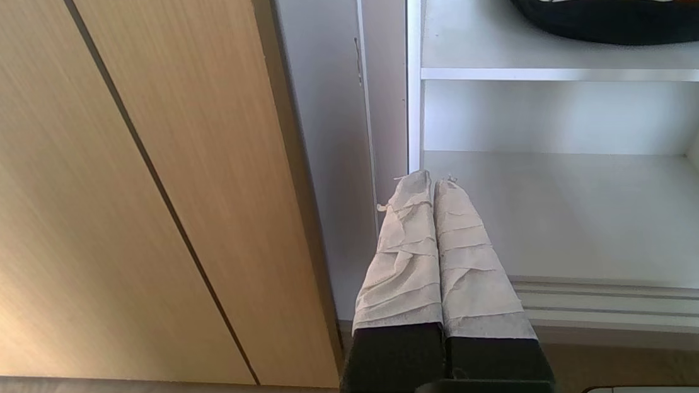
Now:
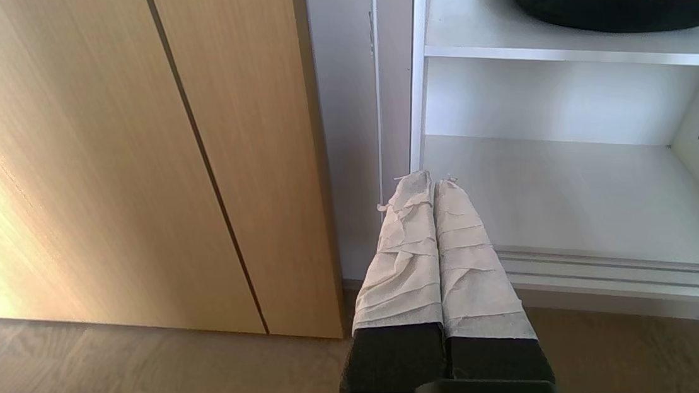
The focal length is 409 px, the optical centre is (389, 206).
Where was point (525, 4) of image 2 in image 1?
[531, 16]
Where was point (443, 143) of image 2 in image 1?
[442, 159]
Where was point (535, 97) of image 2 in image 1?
[540, 109]
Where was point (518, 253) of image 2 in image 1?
[529, 284]
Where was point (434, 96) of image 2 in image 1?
[432, 111]
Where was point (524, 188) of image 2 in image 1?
[532, 208]
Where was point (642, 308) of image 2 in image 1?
[667, 341]
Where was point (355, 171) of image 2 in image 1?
[347, 212]
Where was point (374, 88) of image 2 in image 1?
[365, 124]
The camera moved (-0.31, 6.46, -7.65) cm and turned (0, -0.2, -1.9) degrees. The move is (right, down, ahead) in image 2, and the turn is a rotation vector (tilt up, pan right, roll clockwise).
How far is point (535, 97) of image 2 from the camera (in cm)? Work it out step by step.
Match in image 1: (540, 109)
Lens distortion: small
With the camera's turn undone = (540, 109) rotated by (0, 0.2, 1.9) degrees = (545, 114)
Disparity in y = 114 - 97 = 17 px
Pixels from centre = 114 - 206 = -92 px
Depth = (focal length * move down - pixels from centre * move ahead) / disparity = (409 * 6.46 - (-92) * (-7.65)) / 17 = (2642.14 - 703.8) / 17 = 1938.34 / 17 = 114.0 cm
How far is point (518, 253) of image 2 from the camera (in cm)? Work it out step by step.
Match in image 1: (529, 284)
Lens distortion: small
With the camera's turn undone = (529, 284) rotated by (0, 0.2, 1.9) degrees = (528, 289)
Disparity in y = 289 - 253 = 36 px
Pixels from centre = 289 - 206 = 83 px
Depth = (focal length * move down - pixels from centre * move ahead) / disparity = (409 * 6.46 - 83 * (-7.65)) / 36 = (2642.14 - (-634.95)) / 36 = 3277.09 / 36 = 91.0 cm
